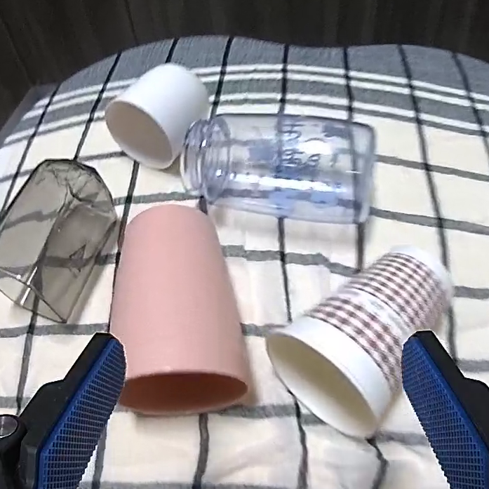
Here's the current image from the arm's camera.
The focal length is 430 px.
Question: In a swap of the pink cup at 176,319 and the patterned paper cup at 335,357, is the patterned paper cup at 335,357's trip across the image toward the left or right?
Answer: left

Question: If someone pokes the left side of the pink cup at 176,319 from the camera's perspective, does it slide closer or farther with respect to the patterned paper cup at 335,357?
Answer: closer

